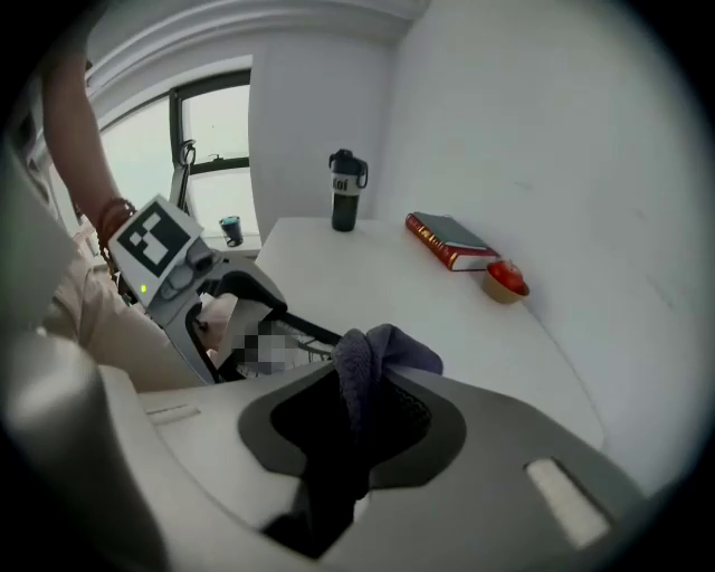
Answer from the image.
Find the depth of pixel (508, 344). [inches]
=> 9.2
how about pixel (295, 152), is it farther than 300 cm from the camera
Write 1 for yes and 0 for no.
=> 0
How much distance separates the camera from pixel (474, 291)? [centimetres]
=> 34.1
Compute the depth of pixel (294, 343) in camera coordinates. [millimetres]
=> 197
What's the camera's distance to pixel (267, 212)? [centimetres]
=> 137.8
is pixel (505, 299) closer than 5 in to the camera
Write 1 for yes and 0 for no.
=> 0
